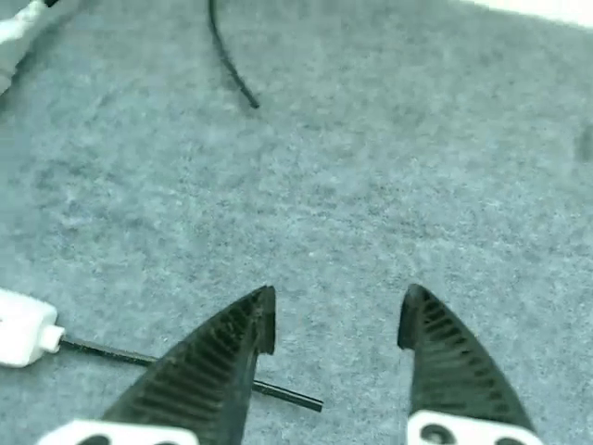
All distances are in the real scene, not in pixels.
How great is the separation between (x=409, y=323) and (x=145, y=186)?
15.3 cm

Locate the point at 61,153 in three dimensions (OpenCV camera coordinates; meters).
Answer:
(-0.122, -0.035, 0.208)

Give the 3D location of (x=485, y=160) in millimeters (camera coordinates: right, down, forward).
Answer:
(95, -34, 224)

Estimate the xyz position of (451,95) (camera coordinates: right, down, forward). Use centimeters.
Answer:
(7.7, -6.9, 22.4)

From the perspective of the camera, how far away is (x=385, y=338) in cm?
21.9

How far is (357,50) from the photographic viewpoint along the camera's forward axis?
0.220m

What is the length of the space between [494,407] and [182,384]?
0.063 metres

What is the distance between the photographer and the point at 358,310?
0.218 metres

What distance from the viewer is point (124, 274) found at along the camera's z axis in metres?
0.210

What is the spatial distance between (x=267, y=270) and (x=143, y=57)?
12.4 cm

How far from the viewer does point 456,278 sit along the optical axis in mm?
222

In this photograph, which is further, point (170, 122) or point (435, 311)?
point (170, 122)

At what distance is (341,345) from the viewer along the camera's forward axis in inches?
8.56

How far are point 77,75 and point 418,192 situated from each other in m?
0.183

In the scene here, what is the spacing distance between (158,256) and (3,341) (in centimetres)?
7.6

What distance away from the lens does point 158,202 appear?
21.1 centimetres

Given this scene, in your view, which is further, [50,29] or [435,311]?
[50,29]

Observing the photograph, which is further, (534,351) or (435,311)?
(534,351)

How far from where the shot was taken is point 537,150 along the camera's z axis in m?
0.227

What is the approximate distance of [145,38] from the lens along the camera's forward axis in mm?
213

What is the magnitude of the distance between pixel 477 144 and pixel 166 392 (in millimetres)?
198
